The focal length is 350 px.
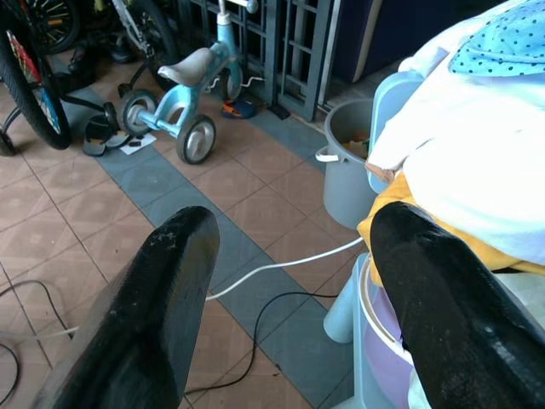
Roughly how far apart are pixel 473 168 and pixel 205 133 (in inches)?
40.75

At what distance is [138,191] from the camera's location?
44.65 inches

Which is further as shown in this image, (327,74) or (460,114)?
(327,74)

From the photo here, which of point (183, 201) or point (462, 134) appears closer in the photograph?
point (462, 134)

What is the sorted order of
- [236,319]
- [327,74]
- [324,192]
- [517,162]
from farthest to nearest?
[327,74], [324,192], [236,319], [517,162]

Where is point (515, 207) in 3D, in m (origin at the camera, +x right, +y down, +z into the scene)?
(0.144, 0.002, 0.205)

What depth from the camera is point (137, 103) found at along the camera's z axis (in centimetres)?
122.7

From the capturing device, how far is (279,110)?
140.5 centimetres

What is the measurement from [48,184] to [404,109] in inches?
47.03

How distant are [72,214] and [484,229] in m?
1.131

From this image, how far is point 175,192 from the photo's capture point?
1.135 meters

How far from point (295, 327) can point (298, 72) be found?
932 mm

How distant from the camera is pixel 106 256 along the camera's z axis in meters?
0.985

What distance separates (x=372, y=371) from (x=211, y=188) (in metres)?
0.788

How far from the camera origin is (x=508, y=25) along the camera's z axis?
0.734 ft

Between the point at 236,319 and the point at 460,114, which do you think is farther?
the point at 236,319

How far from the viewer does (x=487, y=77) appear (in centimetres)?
23.2

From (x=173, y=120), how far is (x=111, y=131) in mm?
226

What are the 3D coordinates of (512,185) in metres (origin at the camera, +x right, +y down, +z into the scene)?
(0.144, -0.011, 0.207)

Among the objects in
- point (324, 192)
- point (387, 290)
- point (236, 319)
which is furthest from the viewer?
point (324, 192)

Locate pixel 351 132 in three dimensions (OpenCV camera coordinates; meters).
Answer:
(0.228, -0.212, 1.025)

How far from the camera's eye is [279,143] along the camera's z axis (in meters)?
1.297

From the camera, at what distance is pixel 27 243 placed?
99.4cm
